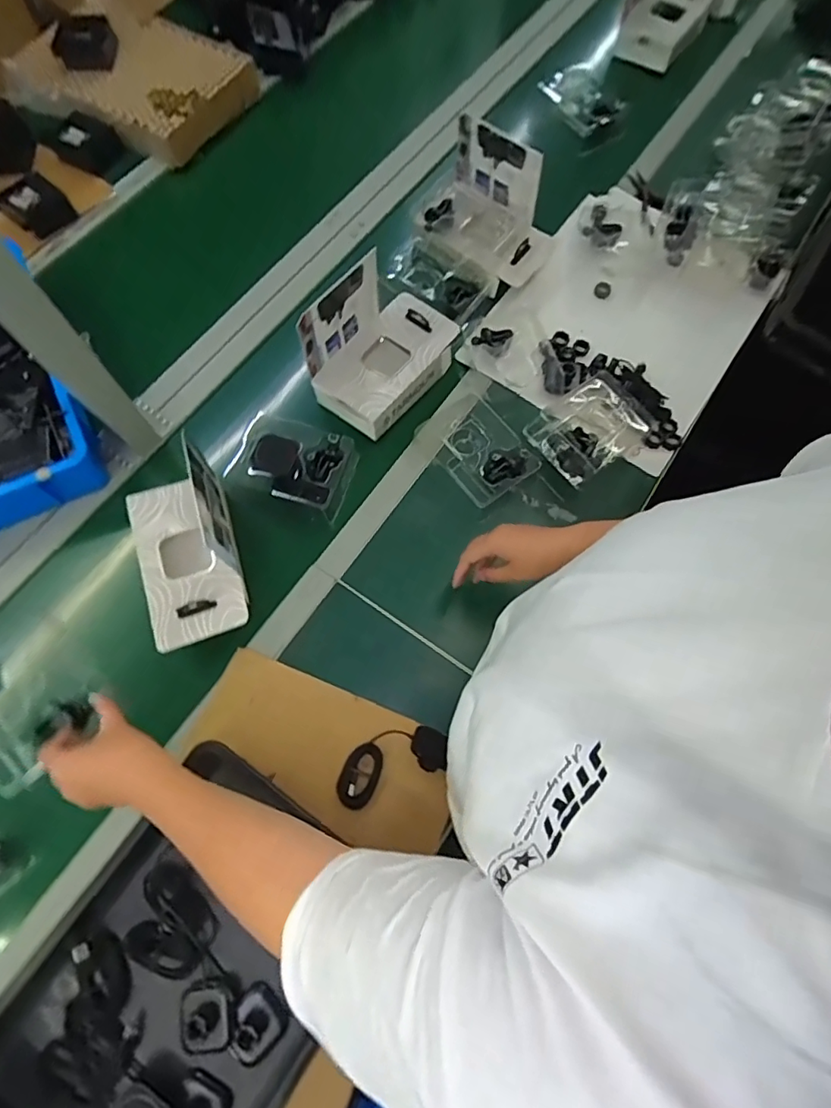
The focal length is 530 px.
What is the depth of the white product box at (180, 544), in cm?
65.0
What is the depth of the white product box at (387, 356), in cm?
76.9
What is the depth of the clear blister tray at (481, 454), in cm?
76.1
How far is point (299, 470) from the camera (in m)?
0.747
